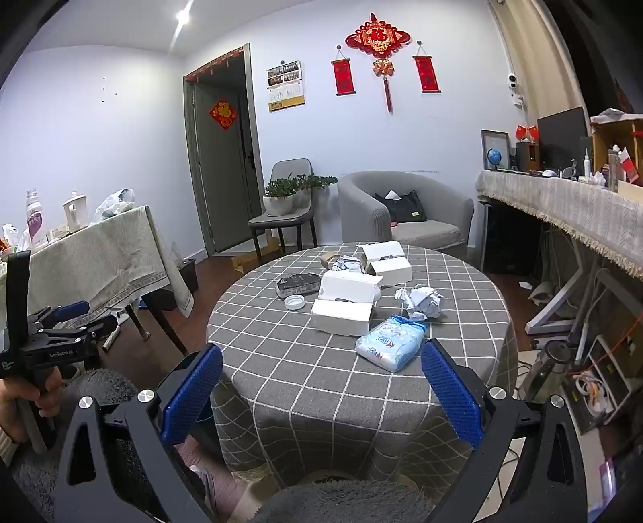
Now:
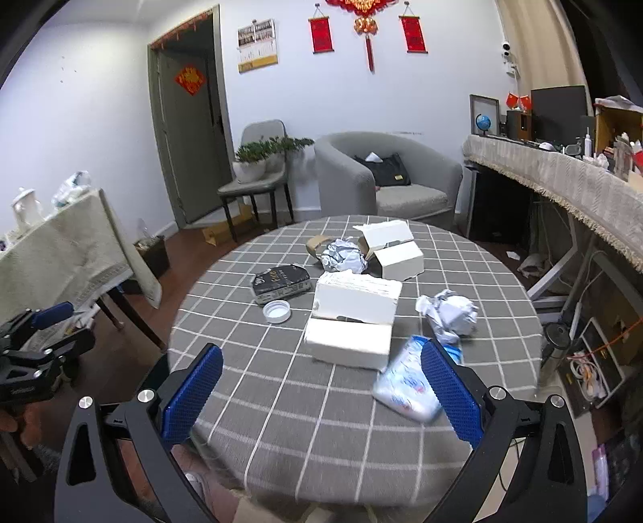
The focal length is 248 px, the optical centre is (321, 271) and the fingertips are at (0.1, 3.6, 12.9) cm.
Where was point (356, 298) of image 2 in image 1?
[348, 285]
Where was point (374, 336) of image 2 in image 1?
[359, 310]
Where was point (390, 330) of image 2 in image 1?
[370, 306]
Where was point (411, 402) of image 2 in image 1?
[382, 353]
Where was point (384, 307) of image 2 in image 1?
[368, 291]
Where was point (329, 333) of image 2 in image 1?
[328, 308]
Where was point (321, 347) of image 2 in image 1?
[321, 317]
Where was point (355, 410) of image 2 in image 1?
[343, 362]
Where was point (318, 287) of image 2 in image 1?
[323, 279]
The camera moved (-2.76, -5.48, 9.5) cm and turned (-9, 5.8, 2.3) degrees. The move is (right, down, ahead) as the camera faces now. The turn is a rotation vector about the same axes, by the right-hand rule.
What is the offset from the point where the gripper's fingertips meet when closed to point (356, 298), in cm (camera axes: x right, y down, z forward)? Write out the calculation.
In image 1: (348, 285)
Lens distortion: small
With the camera's turn undone = (348, 285) rotated by (9, -5.8, -2.3) degrees = (323, 245)
Shift in y = 245 - 298 = -53 px
Pixels from centre = 245 - 271 = -26 px
Depth = (focal length * move down - pixels from centre * move ahead) / shift = (248 * (-5.48) - (-26) * 9.5) / (-53) = (-1359.04 - (-247)) / (-53) = -1112.04 / (-53) = 21.0 cm
Right of the camera = (x - centre x) * depth / focal length = (356 - 321) * 21.0 / 248 = 3.0 cm
Down from the camera = (y - centre y) * depth / focal length = (298 - 271) * 21.0 / 248 = 2.3 cm
Offset = (right, down, depth) - fingertips = (3.0, 2.3, 21.0) - (0.1, 3.6, 12.9) = (2.9, -1.3, 8.1) cm
Between the fingers? no
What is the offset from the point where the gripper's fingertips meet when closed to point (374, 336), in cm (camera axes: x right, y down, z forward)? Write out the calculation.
In image 1: (359, 310)
Lens distortion: small
With the camera's turn undone = (359, 310) rotated by (9, -5.8, -2.3) degrees = (334, 269)
Shift in y = 269 - 336 = -67 px
Pixels from centre = 269 - 271 = -2 px
Depth = (focal length * move down - pixels from centre * move ahead) / shift = (248 * (-5.48) - (-2) * 9.5) / (-67) = (-1359.04 - (-19)) / (-67) = -1340.04 / (-67) = 20.0 cm
Right of the camera ≈ 4.5 cm
Down from the camera ≈ 5.5 cm
Offset = (right, down, depth) - fingertips = (4.5, 5.5, 20.0) - (0.1, 3.6, 12.9) = (4.4, 1.9, 7.1) cm
Between the fingers? no
